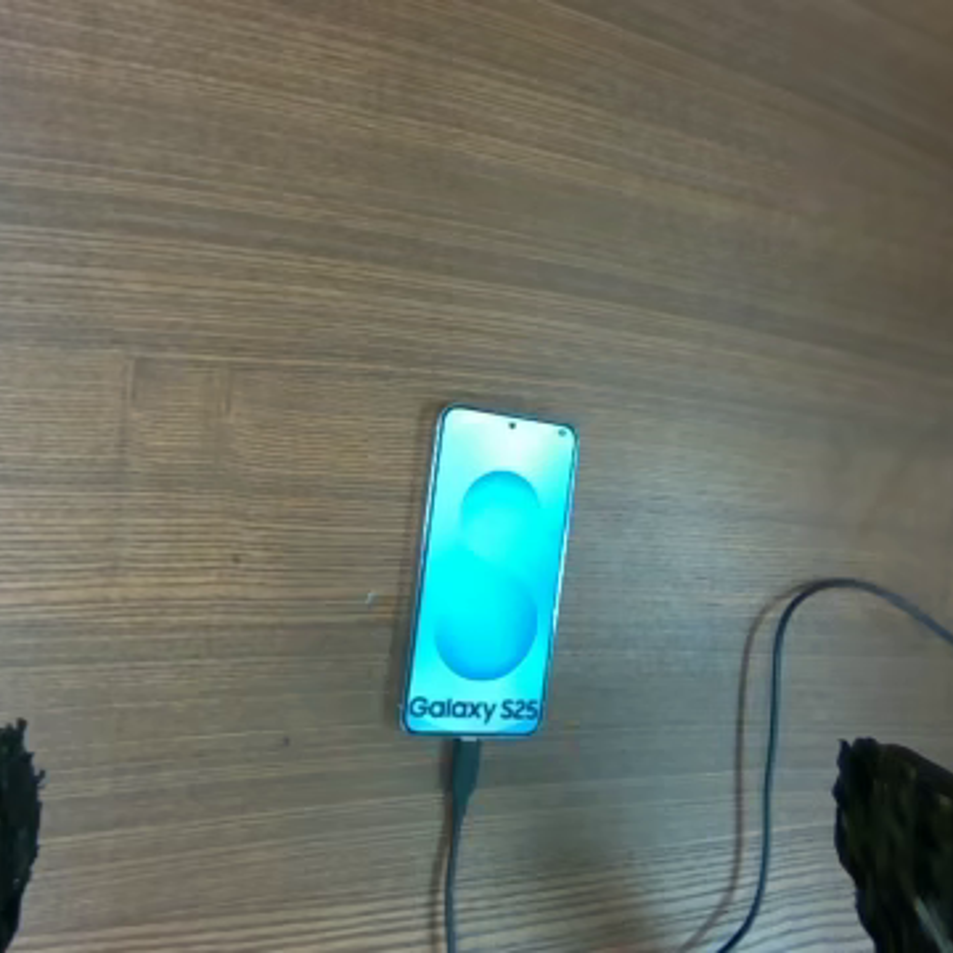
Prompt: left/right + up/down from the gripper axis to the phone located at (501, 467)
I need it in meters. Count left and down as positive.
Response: (-0.021, 0.094)

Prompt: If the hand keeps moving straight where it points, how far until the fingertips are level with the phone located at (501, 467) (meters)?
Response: 0.280

